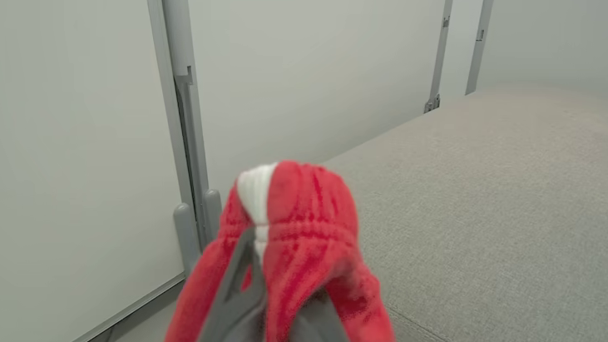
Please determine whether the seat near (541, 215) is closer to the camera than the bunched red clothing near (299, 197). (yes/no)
No.
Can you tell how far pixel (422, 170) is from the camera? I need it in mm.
Approximately 641 mm.
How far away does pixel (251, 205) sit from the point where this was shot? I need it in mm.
Approximately 82 mm.
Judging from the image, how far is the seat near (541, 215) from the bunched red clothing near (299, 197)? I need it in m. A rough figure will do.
Approximately 0.53 m.
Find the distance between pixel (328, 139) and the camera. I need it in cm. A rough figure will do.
Approximately 115 cm.
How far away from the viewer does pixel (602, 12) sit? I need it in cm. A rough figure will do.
Approximately 124 cm.
